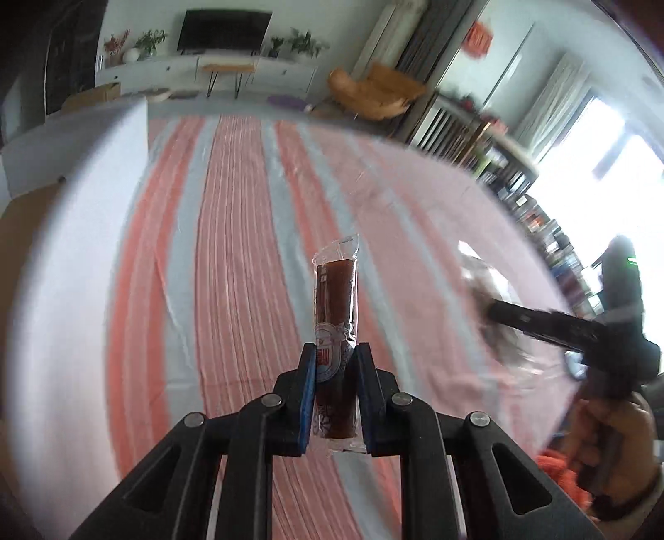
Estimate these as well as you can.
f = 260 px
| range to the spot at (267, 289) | 0.239 metres |
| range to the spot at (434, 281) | 0.338 metres |
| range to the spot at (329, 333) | 0.116 metres |
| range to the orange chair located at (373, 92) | 1.803 metres |
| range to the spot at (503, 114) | 2.383 metres |
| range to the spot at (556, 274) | 0.726 metres |
